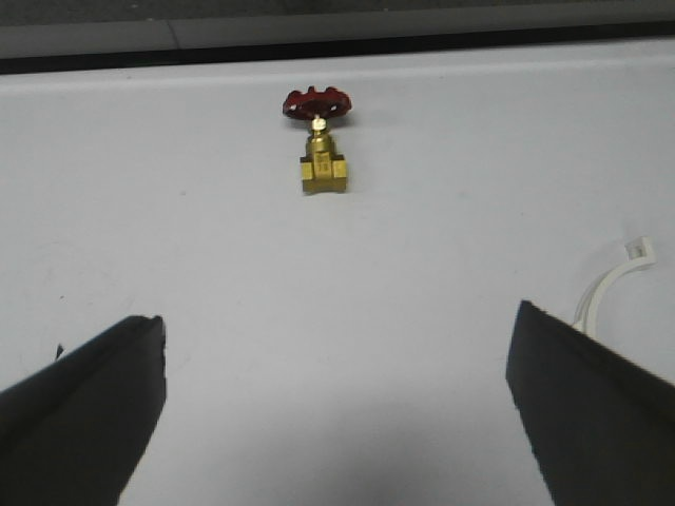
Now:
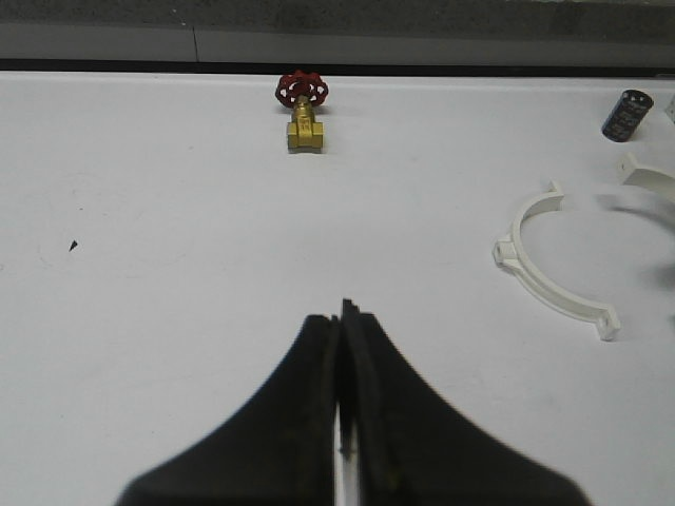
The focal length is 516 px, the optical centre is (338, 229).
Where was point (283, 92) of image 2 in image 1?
[293, 107]
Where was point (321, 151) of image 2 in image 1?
[344, 189]
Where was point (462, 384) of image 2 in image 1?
out of view
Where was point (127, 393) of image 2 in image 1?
out of view
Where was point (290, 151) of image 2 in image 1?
[306, 192]
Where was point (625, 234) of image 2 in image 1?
out of view
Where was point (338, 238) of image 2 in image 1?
[367, 327]
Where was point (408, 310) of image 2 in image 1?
[452, 432]
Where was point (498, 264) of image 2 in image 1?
hidden
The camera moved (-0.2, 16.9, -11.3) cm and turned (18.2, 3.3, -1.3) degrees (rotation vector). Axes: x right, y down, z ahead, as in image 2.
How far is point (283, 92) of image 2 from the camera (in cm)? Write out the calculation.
Match in image 1: (293, 107)
Lens distortion: small
Corrected for the turn = (293, 107) rotated by (-18.2, -3.3, 1.3) degrees = (265, 272)
Disparity in y = 272 - 92 = 180 px
Pixels from centre = 272 - 229 = 43 px
Depth = (focal length × move down - pixels from centre × move ahead) / disparity = (516 × 16.9 - 43 × (-11.3)) / 180 = (8720.4 - (-485.9)) / 180 = 9206.3 / 180 = 51.1 cm
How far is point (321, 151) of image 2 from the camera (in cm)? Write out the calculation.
Match in image 1: (344, 189)
Lens distortion: small
Corrected for the turn = (344, 189) rotated by (-18.2, -3.3, 1.3) degrees = (313, 355)
Disparity in y = 355 - 151 = 204 px
Pixels from centre = 355 - 229 = 126 px
Depth = (focal length × move down - pixels from centre × move ahead) / disparity = (516 × 16.9 - 126 × (-11.3)) / 204 = (8720.4 - (-1423.8)) / 204 = 10144.2 / 204 = 49.7 cm
